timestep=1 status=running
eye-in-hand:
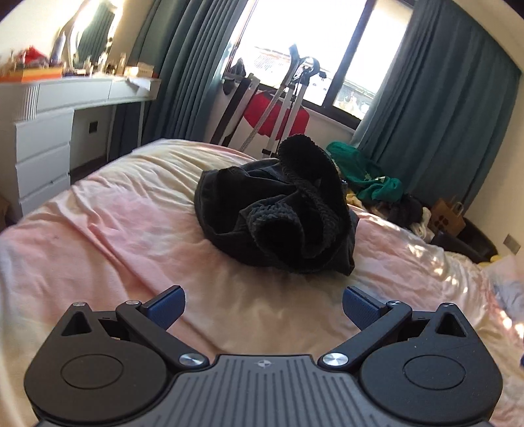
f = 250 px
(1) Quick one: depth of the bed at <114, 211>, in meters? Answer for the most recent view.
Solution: about 0.318 m
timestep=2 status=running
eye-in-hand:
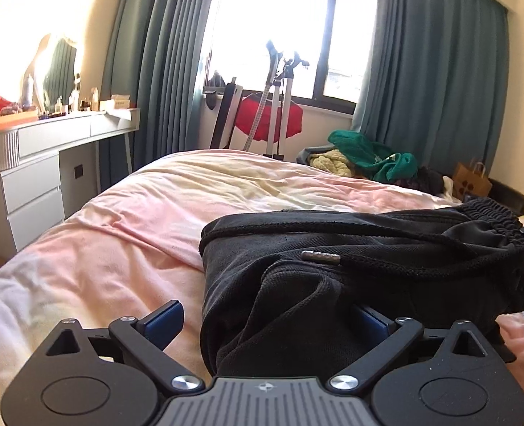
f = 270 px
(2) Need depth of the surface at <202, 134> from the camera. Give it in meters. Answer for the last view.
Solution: about 1.854 m
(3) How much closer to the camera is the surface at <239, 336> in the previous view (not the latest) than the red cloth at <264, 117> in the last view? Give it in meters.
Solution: 1.138 m
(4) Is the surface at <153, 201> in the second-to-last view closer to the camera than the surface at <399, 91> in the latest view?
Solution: yes
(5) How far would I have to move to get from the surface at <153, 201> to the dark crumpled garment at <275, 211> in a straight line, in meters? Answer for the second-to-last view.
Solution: about 0.219 m
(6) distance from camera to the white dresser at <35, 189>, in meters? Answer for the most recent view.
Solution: about 0.839 m
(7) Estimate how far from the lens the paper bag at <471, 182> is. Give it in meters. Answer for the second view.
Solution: about 1.483 m
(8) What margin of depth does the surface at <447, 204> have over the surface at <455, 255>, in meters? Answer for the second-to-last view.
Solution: about 0.693 m
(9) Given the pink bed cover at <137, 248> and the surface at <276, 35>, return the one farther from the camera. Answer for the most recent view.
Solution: the surface at <276, 35>
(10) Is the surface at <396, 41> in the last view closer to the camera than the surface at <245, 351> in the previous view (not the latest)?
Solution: no
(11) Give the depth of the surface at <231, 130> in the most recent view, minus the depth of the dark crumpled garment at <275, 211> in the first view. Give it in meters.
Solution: 1.095 m
